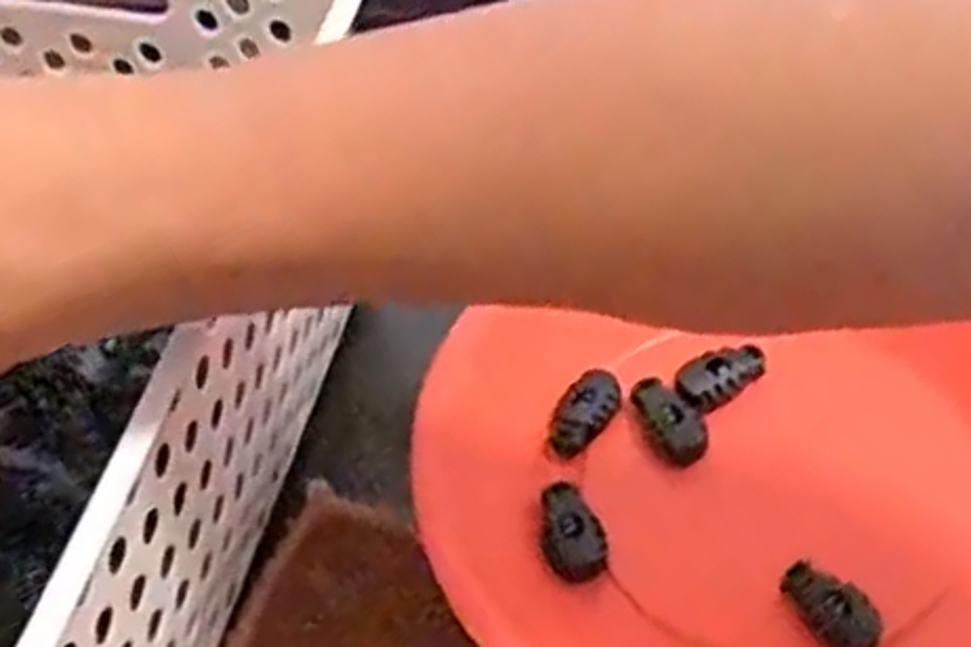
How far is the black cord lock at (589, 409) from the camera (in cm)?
36.2
